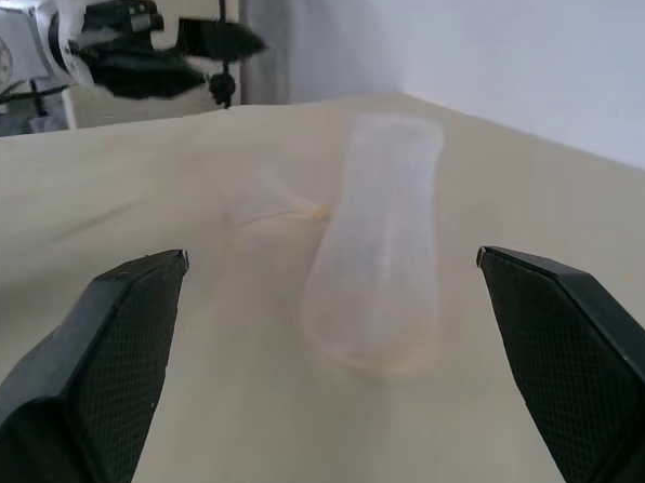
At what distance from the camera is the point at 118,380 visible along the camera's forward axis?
65 millimetres

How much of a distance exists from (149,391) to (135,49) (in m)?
0.262

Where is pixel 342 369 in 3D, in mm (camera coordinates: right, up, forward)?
(11, -71, 237)

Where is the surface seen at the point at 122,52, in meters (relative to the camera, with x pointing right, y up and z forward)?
(-0.129, 0.123, 0.271)

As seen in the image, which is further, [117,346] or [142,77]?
[142,77]

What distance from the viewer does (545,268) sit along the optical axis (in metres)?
0.078

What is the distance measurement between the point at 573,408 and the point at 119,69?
0.302m

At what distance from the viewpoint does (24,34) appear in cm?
27.4

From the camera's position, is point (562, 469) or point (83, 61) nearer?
point (562, 469)

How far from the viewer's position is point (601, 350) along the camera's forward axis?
6.2cm

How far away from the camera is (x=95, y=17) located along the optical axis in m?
0.263

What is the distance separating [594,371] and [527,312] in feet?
0.059

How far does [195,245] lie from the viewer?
352 millimetres

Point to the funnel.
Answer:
(270, 201)

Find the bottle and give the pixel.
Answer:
(378,240)

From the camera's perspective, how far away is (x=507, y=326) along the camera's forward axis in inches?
3.51

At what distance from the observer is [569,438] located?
6.9cm

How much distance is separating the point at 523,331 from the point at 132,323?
0.233ft

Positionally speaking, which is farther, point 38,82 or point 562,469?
point 38,82
